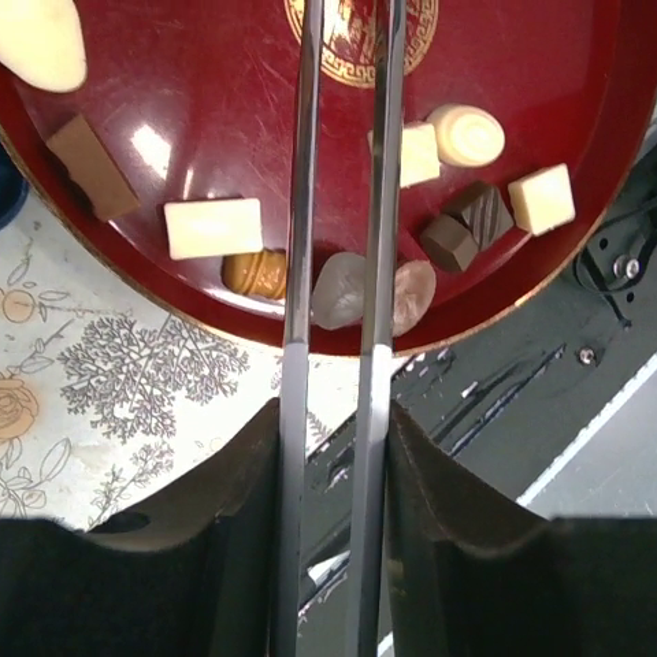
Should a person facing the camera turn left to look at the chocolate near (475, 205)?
yes
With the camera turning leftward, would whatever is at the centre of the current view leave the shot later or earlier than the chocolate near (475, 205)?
later
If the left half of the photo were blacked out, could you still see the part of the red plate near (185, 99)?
no
